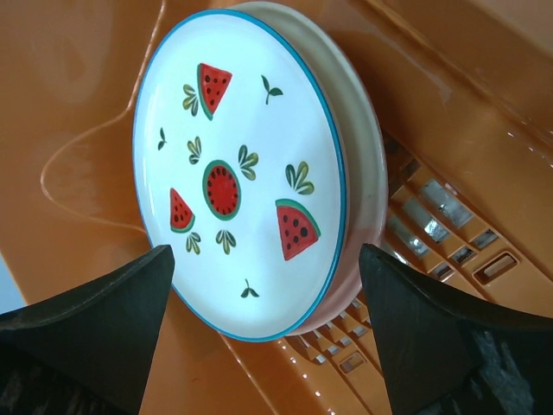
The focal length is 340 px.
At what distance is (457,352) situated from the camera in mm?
68

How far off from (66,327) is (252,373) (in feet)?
0.732

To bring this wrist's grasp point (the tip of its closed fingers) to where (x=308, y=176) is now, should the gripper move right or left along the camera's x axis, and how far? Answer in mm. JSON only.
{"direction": "right", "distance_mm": 21}

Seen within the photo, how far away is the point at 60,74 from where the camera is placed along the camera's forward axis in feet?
0.784

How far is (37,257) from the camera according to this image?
9.74 inches

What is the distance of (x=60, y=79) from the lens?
242 millimetres

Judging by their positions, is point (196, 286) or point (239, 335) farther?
point (196, 286)

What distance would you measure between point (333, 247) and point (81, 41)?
8.79 inches

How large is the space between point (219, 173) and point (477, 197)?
6.19 inches

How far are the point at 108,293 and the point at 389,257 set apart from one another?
0.093 m

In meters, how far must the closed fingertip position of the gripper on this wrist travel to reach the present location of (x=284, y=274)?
0.057

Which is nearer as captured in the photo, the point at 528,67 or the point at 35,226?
the point at 528,67

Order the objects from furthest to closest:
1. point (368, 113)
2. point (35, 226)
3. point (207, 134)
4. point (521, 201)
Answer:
point (35, 226)
point (207, 134)
point (521, 201)
point (368, 113)

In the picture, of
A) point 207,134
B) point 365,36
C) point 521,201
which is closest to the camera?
point 521,201

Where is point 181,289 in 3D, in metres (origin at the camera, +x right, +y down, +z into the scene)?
(-0.078, 0.064, 0.269)

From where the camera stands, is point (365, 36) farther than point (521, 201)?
Yes

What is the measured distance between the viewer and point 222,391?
25.1 cm

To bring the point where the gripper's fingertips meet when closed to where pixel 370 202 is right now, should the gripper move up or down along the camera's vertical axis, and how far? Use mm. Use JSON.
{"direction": "up", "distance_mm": 23}

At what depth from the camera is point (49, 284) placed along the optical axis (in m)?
0.242

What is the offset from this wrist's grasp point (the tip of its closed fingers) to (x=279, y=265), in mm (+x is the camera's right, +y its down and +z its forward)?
(6, 14, 56)

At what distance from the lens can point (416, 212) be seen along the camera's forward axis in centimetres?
21.0

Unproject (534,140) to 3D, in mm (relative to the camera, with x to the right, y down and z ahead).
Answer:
(127, -34, 167)

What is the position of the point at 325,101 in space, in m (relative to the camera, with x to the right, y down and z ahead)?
(0.021, -0.049, 0.154)

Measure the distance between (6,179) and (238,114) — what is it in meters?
0.186

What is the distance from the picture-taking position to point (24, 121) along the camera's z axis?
241 millimetres

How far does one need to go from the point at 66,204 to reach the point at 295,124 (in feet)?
0.700

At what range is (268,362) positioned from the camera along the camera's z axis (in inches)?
11.18
